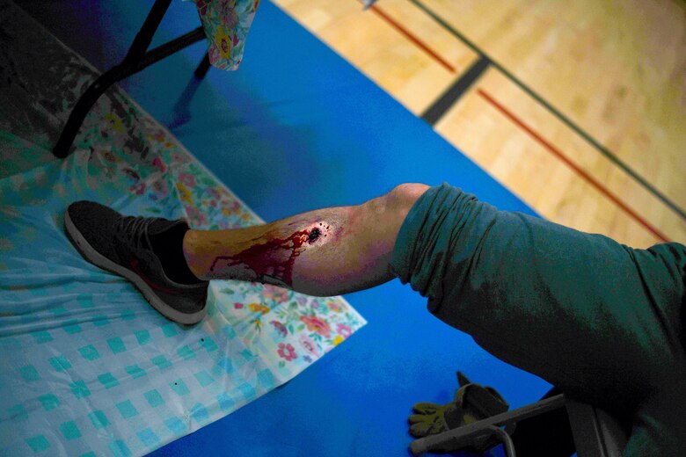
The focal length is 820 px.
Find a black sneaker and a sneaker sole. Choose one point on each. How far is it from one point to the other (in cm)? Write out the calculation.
Black sneaker: pixel (140, 256), depth ≈ 134.1 cm
Sneaker sole: pixel (127, 276), depth ≈ 137.6 cm
Gap across the image ≈ 4.6 cm
Depth gap = 137.6 - 134.1 = 3.5 cm
Distance = √(gap across the image² + depth gap²) = √(4.6² + 3.5²) = 5.8 cm
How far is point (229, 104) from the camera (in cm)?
181.8
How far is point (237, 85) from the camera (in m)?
1.87
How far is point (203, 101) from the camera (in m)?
1.79
